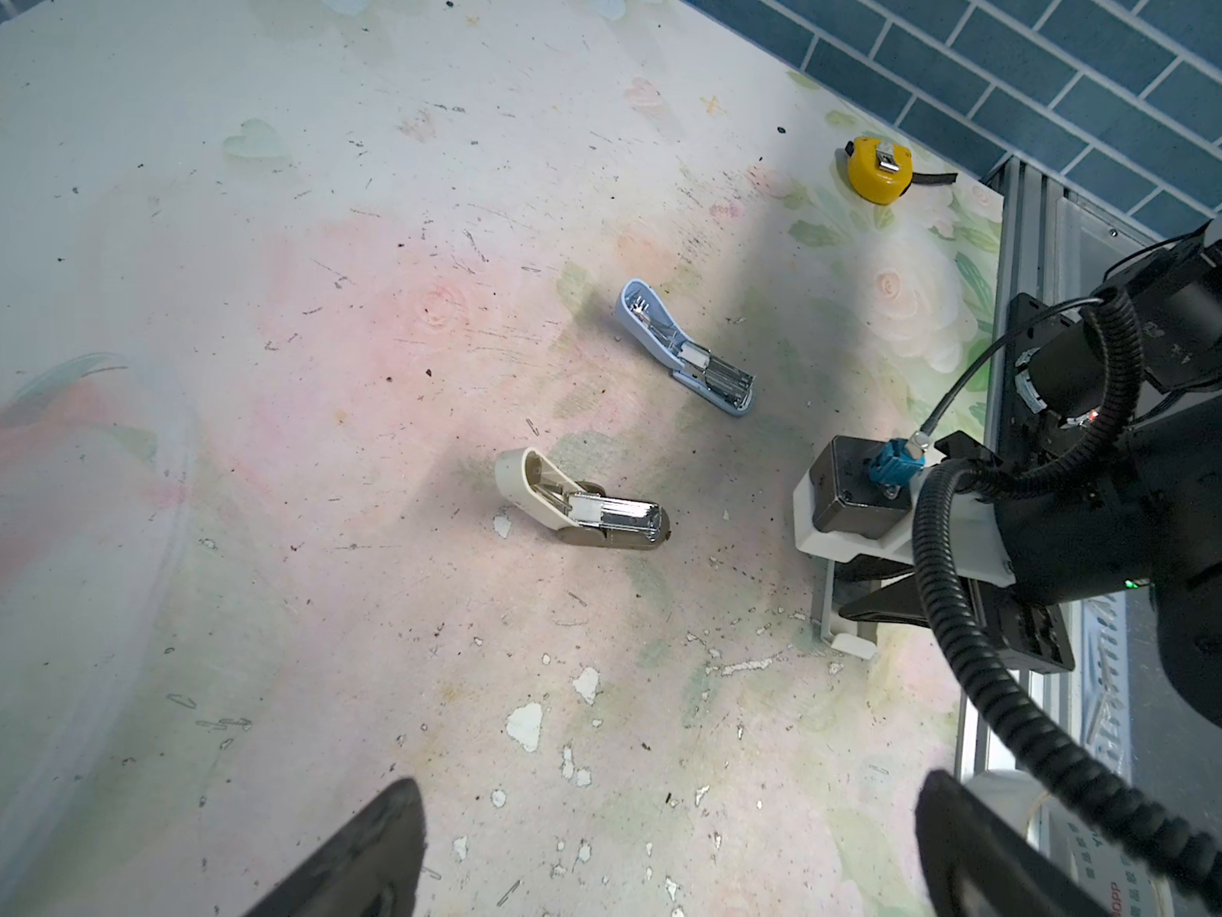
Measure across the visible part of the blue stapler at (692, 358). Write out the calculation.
Actual span ≈ 11.0 cm
Endpoints: (620, 295), (748, 407)
Span in pixels = √((748 - 620)² + (407 - 295)²) = 170 px
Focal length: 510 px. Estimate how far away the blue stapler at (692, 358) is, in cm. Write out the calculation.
Depth = focal length × actual span / span in pixels = 510 × 11.0 / 170 = 33.0 cm
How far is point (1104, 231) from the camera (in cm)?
57.6
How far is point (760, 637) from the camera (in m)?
0.308
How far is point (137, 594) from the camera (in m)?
0.237
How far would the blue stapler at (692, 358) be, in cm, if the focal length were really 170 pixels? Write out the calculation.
Depth = focal length × actual span / span in pixels = 170 × 11.0 / 170 = 11.0 cm
